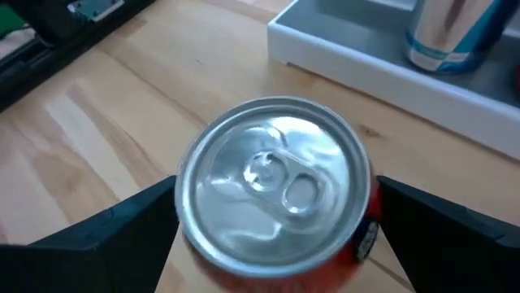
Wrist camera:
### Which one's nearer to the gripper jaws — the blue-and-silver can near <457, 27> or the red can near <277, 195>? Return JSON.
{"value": "red can"}

